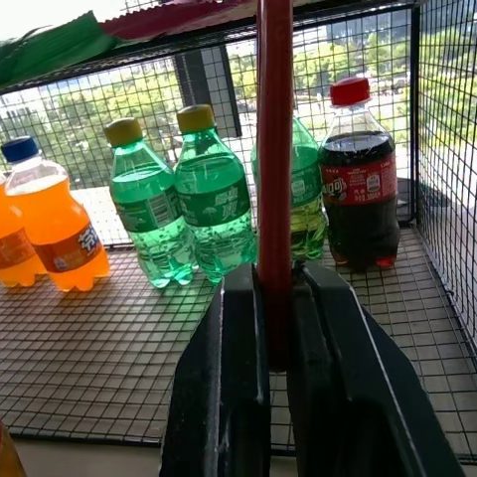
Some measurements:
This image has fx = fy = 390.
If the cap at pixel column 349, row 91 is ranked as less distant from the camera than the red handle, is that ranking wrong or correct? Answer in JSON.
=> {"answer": "wrong"}
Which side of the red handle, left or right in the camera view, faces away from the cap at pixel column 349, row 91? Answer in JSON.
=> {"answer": "left"}
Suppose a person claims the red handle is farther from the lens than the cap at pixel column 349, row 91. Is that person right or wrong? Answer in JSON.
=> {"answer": "wrong"}
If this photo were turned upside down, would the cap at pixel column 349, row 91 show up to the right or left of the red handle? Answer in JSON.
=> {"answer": "left"}
